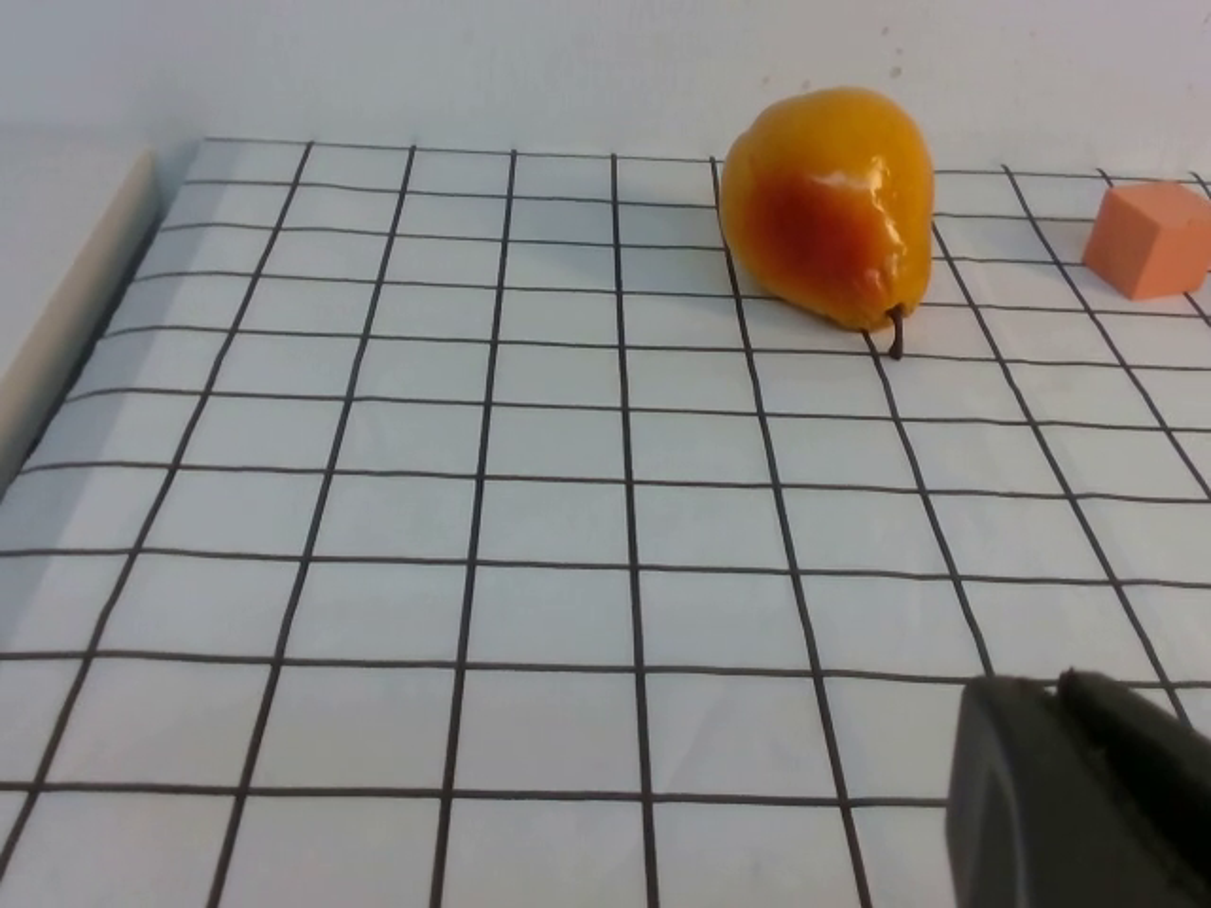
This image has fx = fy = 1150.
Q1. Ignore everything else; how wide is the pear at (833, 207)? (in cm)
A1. 8.6 centimetres

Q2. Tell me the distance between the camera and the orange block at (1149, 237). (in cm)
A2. 48.2 centimetres

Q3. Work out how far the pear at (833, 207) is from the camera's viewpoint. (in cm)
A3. 42.7 centimetres

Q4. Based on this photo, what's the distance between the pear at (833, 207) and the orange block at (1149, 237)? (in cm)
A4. 15.2 centimetres

